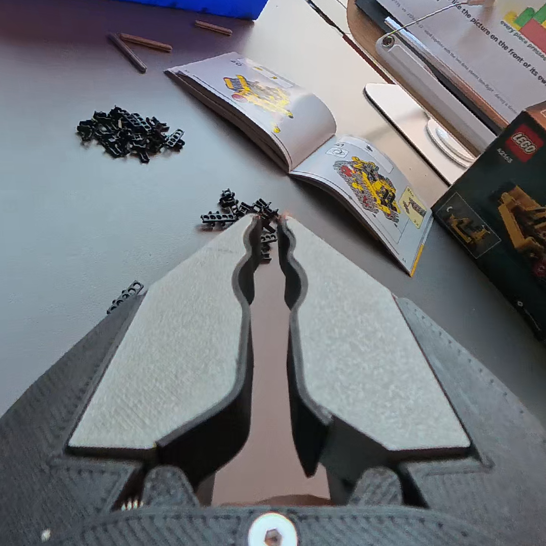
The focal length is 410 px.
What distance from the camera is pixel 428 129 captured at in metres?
0.486

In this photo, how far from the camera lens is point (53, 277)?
176 millimetres

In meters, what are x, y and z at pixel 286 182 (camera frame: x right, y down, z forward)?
(0.010, -0.067, 0.296)

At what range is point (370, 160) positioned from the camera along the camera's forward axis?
34.0 cm

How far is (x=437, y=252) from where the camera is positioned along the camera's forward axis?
34.3 cm

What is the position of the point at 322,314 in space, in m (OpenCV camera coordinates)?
(0.011, 0.009, 0.091)

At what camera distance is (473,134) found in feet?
1.160

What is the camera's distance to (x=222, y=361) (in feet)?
0.261

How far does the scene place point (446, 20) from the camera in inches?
14.33

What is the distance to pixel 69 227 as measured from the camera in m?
0.192

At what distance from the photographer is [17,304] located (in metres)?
0.163

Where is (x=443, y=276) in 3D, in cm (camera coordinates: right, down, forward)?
(13.5, 0.1, 32.5)
